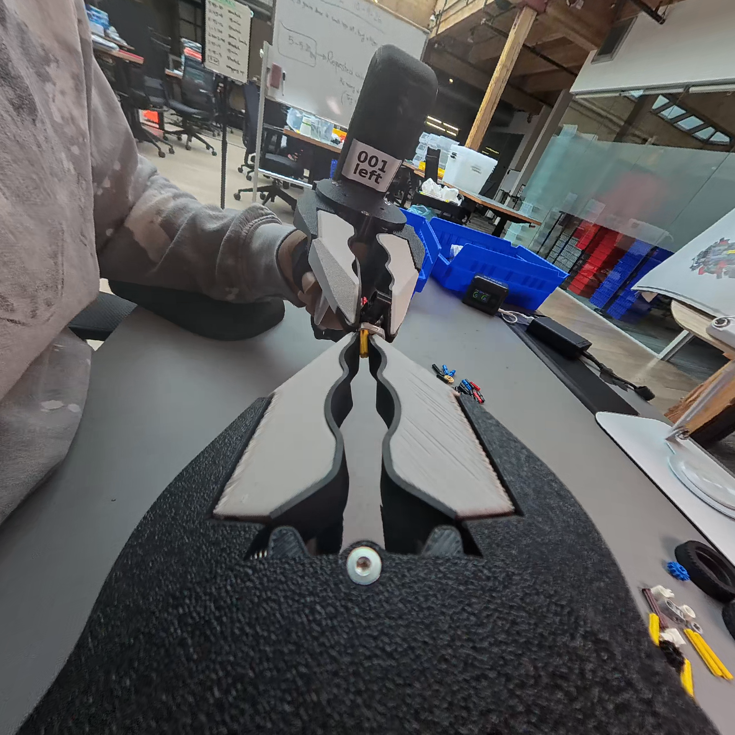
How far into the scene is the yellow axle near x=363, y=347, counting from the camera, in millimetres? The distance between the lens and the yellow axle near x=363, y=347 is 138 millimetres.
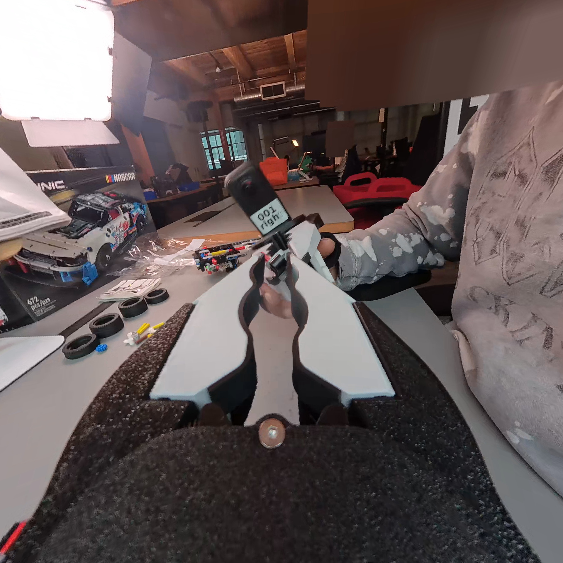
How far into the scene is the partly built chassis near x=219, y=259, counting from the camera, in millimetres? The distance between the lens and the partly built chassis near x=219, y=259 is 522 millimetres.
